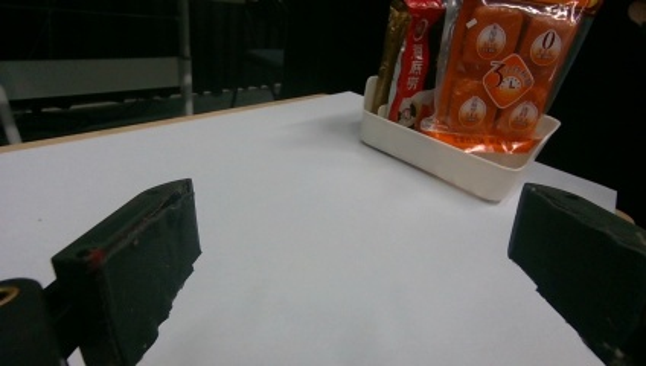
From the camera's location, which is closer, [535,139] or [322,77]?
[535,139]

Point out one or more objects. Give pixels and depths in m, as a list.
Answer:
- gold packet (392,46): 0.436 m
- red packet (415,58): 0.416 m
- bag (503,69): 0.381 m
- tray (457,156): 0.398 m

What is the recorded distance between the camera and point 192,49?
212.8 centimetres

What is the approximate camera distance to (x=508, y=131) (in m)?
0.40

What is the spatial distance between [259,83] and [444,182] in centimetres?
244.1

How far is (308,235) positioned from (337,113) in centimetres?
35.1

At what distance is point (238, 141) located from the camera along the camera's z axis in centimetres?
43.2

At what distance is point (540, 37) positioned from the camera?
36.3cm

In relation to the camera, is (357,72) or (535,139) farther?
(357,72)

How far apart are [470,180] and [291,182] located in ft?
0.71

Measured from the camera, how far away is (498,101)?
1.292 feet

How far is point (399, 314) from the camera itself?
0.23m

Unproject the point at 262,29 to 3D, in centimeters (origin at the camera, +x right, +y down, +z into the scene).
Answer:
(-44.3, -112.8, 241.6)

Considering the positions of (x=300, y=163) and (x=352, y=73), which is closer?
(x=300, y=163)

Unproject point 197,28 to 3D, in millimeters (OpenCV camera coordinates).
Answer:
(-795, -982, 2078)

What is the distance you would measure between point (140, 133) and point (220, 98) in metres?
2.13

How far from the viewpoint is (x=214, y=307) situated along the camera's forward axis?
0.705 feet

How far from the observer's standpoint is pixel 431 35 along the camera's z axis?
1.347 feet
